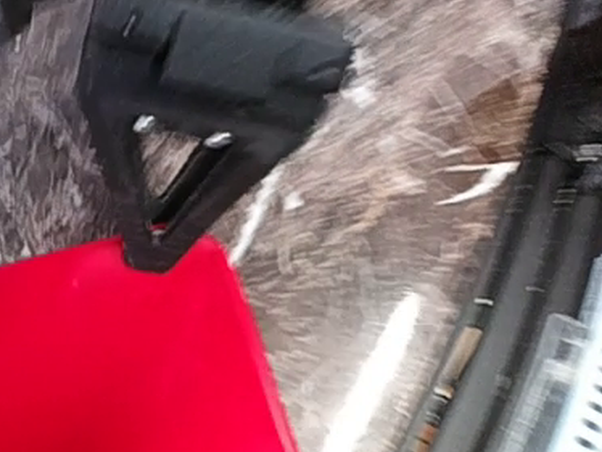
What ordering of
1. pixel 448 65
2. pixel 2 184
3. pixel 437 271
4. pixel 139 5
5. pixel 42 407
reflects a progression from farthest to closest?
pixel 448 65, pixel 437 271, pixel 2 184, pixel 42 407, pixel 139 5

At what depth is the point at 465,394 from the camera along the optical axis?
0.266 meters

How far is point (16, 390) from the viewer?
0.542ft

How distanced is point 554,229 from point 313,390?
0.172m

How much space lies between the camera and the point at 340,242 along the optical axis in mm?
277

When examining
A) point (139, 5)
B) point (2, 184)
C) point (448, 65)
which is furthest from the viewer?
point (448, 65)

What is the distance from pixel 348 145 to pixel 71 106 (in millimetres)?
149

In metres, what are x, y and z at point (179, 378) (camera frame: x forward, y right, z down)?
(0.178, -0.040, 0.052)

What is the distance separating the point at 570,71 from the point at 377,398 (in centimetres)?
25.5

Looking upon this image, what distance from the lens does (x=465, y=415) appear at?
0.262 meters

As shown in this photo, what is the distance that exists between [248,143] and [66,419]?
10.9 cm

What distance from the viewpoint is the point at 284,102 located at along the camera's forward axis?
0.142 meters

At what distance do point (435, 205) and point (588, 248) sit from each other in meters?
0.107

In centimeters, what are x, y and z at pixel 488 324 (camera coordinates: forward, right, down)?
(28.0, 10.0, 5.2)

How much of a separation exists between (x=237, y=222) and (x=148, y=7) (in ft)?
0.542

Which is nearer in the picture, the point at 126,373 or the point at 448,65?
the point at 126,373

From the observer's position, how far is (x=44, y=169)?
256 millimetres

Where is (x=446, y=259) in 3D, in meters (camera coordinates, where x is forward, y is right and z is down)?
(0.286, 0.077, 0.018)

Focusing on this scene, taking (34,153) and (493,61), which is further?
(493,61)

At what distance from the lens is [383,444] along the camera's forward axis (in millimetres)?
250

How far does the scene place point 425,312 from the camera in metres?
0.275

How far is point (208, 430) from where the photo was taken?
174mm

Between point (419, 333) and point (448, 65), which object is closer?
point (419, 333)
